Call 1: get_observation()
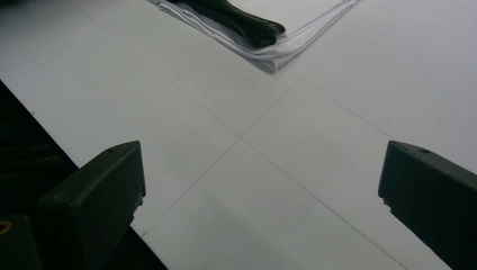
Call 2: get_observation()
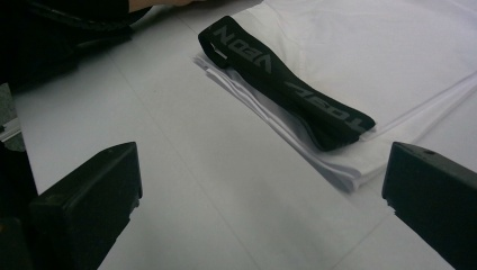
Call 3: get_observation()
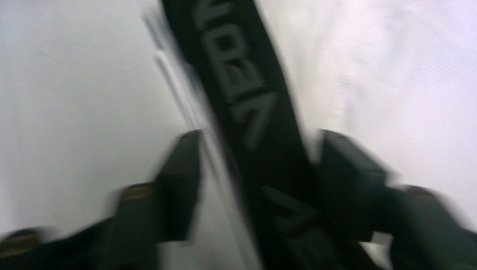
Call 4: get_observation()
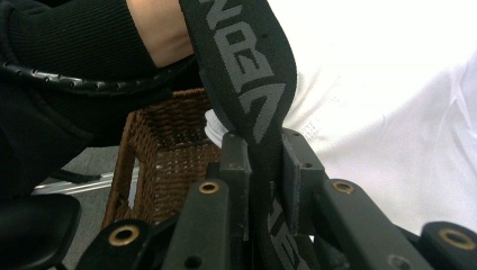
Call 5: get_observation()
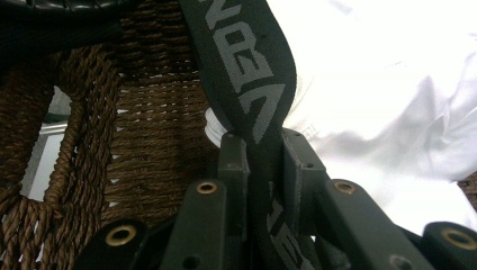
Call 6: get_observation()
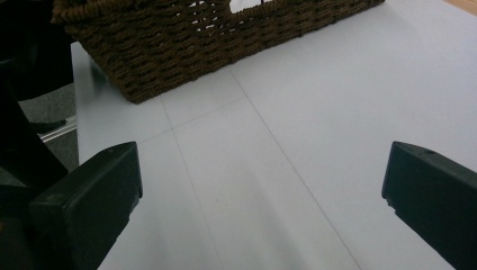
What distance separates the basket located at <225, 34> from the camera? 0.283 meters
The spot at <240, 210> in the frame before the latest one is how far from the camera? 0.071 meters
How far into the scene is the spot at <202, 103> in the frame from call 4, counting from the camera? 0.397 meters
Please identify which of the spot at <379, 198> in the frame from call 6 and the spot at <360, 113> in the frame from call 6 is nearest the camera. The spot at <379, 198> in the frame from call 6
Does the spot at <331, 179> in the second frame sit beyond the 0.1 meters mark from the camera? Yep
